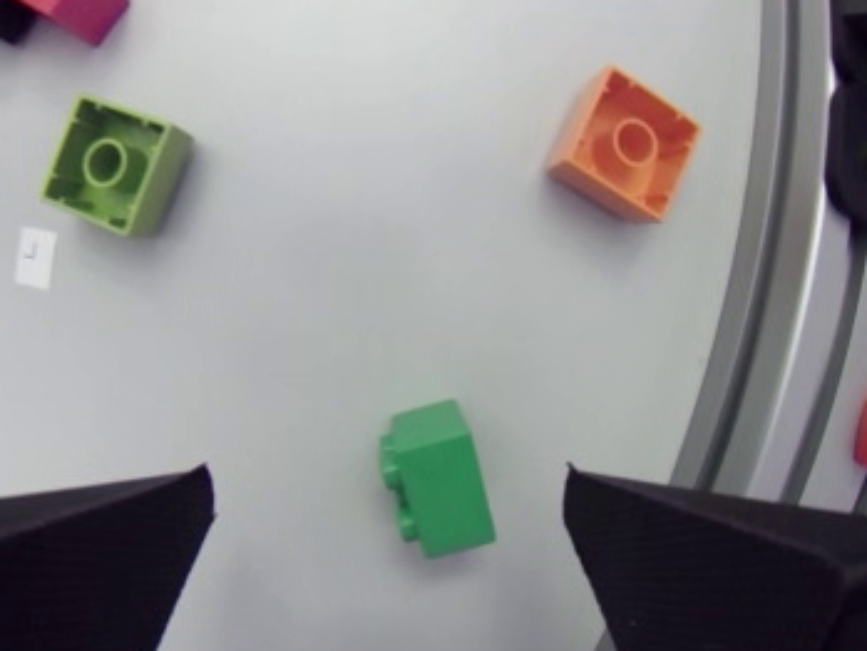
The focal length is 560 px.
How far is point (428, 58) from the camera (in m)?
0.15
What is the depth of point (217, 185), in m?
0.15
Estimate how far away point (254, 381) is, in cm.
16.1
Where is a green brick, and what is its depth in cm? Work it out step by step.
Location: (428, 450)
Opposite edges: (394, 490), (478, 469)
Size in the image = √((478 − 394)² + (490 − 469)²) = 87 px
Physical size ≈ 2.1 cm
Depth = focal length × physical size ÷ size in the image = 560 × 2.1 ÷ 87 = 13.5 cm
